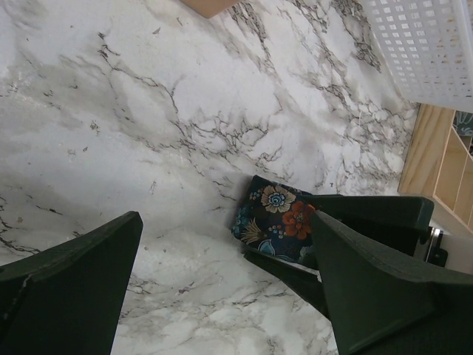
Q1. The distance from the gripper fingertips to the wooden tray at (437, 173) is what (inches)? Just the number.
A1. 15.6

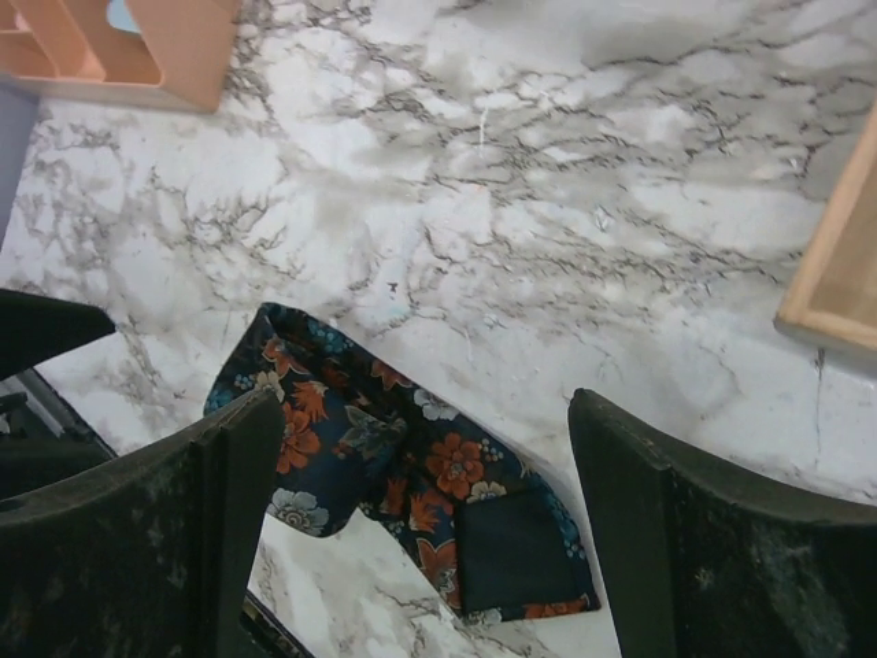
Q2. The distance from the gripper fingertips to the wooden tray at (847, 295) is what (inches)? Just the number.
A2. 6.1

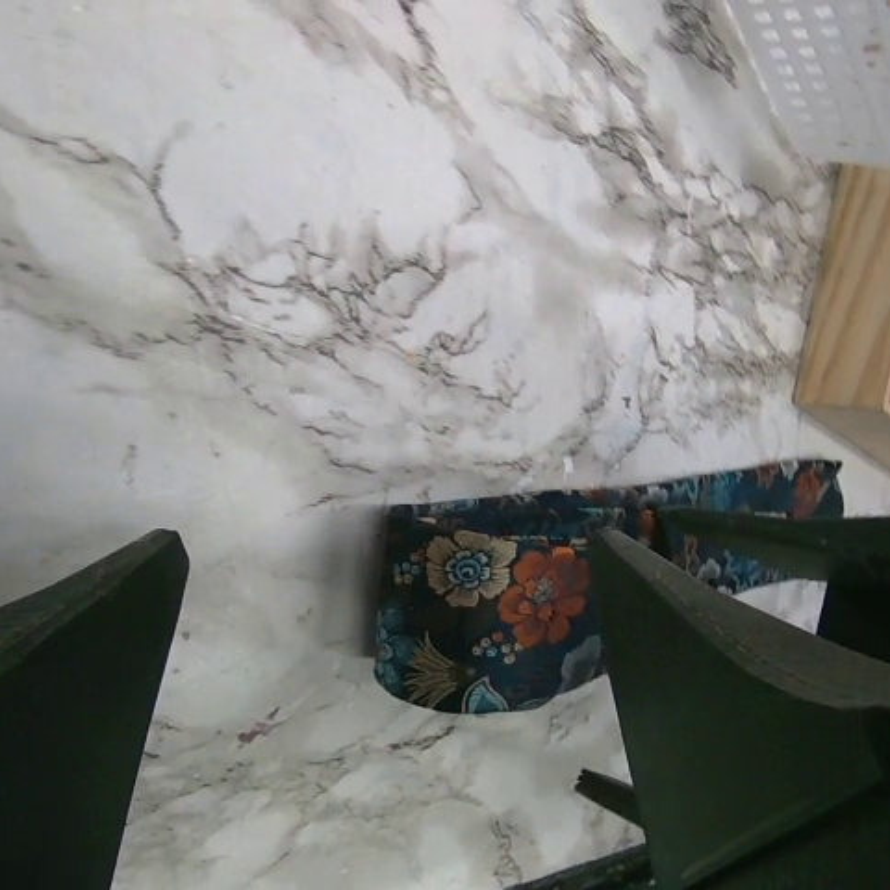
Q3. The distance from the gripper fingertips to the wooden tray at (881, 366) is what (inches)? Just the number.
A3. 14.7

